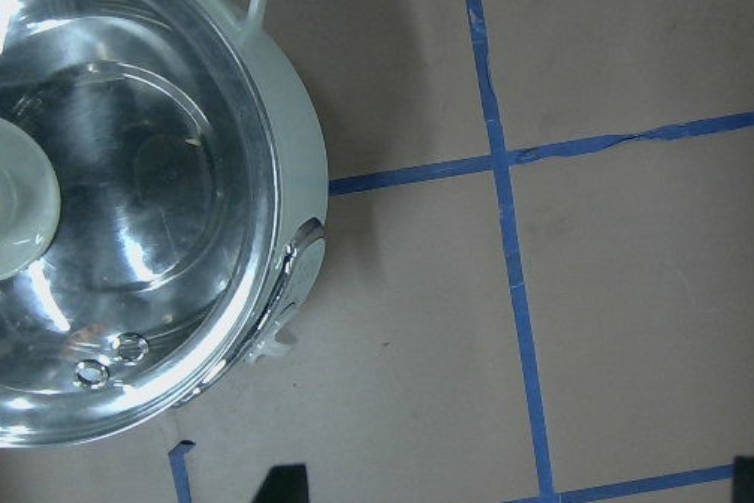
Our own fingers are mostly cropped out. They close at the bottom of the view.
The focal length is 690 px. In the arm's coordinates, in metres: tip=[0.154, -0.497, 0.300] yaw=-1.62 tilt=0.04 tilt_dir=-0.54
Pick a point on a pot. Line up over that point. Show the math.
Pot: pixel (156, 168)
Spot straight below the gripper: (475, 286)
Offset right in the image ≈ -0.188 m
Offset up in the image ≈ 0.080 m
Image right, in the arm's axes = (cos(yaw), sin(yaw)) = (cos(-1.62), sin(-1.62)) = (-0.049, -0.999)
Image up, in the arm's axes = (-sin(yaw), cos(yaw)) = (0.999, -0.049)
Move = offset right · image right + offset up · image up = -0.188 · (-0.049, -0.999) + 0.080 · (0.999, -0.049) = (0.089, 0.184) m
Target = tip + move = (0.154, -0.497) + (0.089, 0.184) = (0.243, -0.313) m
Length of the move = √(0.089² + 0.184²) = 0.204 m
Lined up before the move (within 0.02 m)? 0.204 ≥ 0.02, so no
